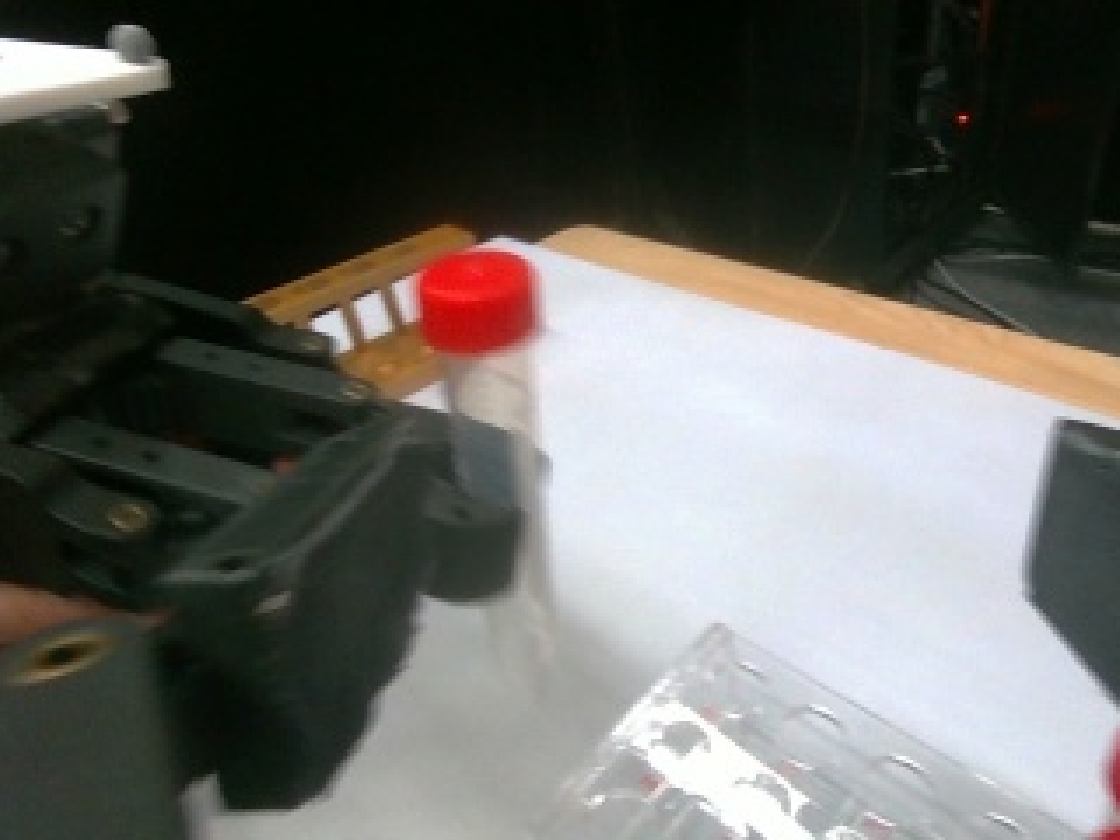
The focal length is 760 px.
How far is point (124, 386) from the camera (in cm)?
16.5
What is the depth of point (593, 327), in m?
0.548
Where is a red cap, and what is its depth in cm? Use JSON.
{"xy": [477, 295], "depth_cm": 13.0}
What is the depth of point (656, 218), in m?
1.847
